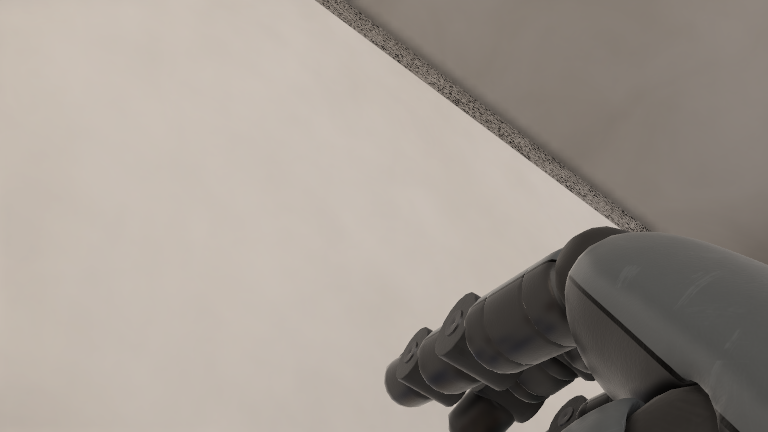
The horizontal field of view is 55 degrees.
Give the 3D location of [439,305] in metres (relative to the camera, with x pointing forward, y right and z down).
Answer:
(0.394, 0.030, 0.048)

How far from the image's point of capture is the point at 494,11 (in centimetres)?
225.4

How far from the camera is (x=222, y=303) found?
31.6cm

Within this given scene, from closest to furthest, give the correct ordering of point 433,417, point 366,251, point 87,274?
point 87,274 < point 433,417 < point 366,251

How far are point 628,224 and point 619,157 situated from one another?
226mm

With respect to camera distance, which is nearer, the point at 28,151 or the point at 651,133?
the point at 28,151

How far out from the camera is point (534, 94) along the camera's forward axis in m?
2.357

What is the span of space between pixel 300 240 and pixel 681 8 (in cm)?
204.0

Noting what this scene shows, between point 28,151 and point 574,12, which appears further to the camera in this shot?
point 574,12

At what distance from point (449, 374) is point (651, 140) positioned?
232.2cm

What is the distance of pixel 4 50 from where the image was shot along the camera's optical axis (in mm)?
344

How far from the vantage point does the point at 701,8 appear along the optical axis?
6.847ft

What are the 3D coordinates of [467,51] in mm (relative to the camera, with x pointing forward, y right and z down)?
(2344, 266, -524)

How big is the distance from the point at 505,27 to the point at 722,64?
64.1 centimetres

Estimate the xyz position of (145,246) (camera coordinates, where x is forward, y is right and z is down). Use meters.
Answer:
(0.314, -0.102, 0.013)

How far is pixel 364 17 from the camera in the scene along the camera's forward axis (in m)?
2.368

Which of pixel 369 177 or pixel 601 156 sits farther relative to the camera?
pixel 601 156

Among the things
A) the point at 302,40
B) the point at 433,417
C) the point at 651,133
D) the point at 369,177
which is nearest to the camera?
the point at 433,417

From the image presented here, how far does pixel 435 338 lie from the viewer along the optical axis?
0.597ft

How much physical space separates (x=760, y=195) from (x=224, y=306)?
2.371 metres

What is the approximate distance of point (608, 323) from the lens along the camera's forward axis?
106 mm

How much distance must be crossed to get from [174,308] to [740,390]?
25.8 centimetres

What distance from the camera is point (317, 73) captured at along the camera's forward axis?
1.579ft
